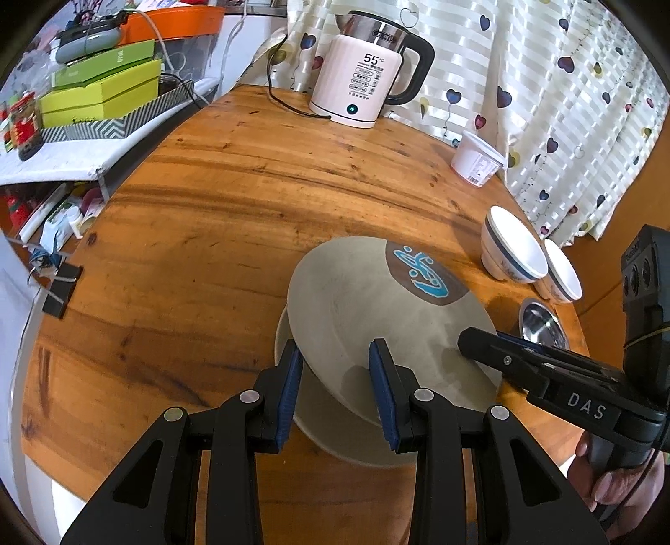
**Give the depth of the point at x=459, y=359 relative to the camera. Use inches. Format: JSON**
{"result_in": 5.9}

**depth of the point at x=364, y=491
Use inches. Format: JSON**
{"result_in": 4.9}

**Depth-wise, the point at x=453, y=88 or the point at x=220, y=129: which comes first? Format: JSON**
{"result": "point at x=220, y=129"}

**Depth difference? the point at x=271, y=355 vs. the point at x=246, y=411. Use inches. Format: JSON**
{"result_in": 3.6}

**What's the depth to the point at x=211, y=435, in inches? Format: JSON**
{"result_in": 2.4}

